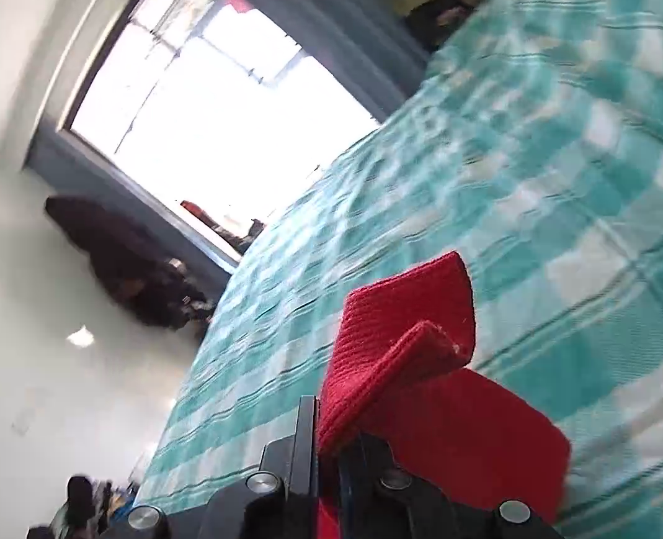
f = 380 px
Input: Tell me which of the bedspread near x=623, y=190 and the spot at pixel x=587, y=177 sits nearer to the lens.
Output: the bedspread near x=623, y=190
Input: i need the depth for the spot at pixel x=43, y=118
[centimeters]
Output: around 226.8 centimeters
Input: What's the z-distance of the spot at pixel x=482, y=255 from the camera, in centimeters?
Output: around 47.3 centimeters
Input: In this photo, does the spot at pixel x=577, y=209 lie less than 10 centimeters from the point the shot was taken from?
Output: no
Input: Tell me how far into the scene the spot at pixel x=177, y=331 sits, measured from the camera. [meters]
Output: around 2.717 meters
